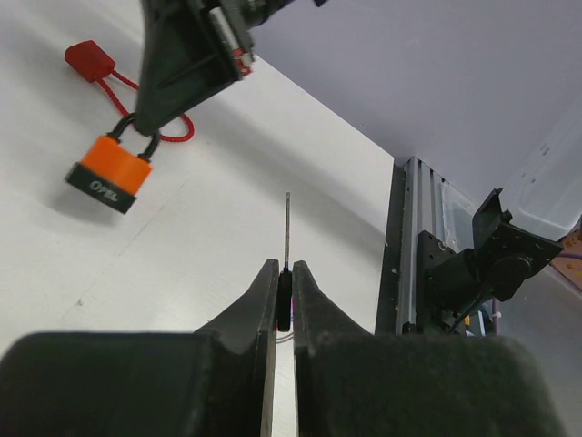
Question: What's the 3D distance the spot at pixel column 559, row 14 to the spot at pixel column 122, row 162?
Answer: about 607 mm

Question: Depth estimate for the spot at pixel column 559, row 14, please.
Answer: about 493 mm

Question: between the spot at pixel column 399, row 188 and the spot at pixel column 540, row 214 which is further from camera
Answer: the spot at pixel column 399, row 188

Question: What's nearer the camera in this picture, the spot at pixel column 285, row 303 or the spot at pixel column 162, row 81?
Answer: the spot at pixel column 285, row 303

Question: How far into the scene is the spot at pixel column 122, row 162, counting from the camera?
Answer: about 249 mm

Question: camera to the spot at pixel column 335, row 135 distance pls
Answer: about 558 mm

